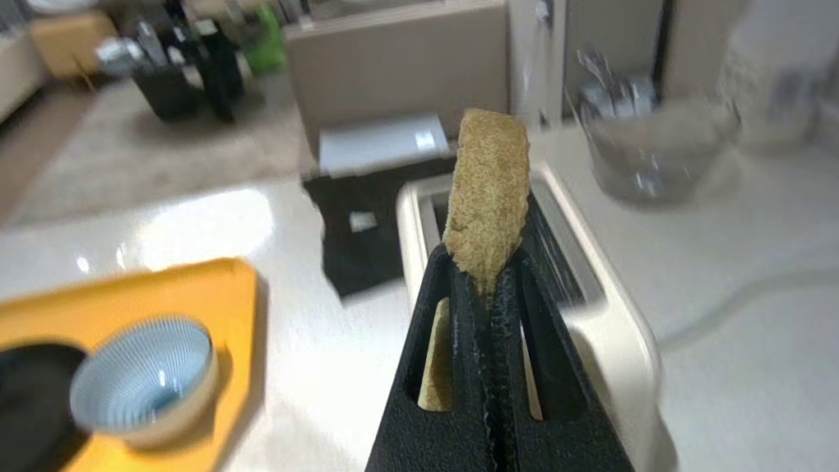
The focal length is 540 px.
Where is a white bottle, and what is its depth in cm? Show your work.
Pixel: (789, 32)
Endpoints: (729, 38), (826, 75)
Apparent size = √((826 - 729)² + (75 - 38)²) = 104 px
Actual size ≈ 11.8 cm
Depth = focal length · actual size / apparent size = 540 · 11.8 / 104 = 61.3 cm
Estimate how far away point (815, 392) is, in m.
0.427
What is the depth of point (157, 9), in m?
3.438
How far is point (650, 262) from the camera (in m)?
0.561
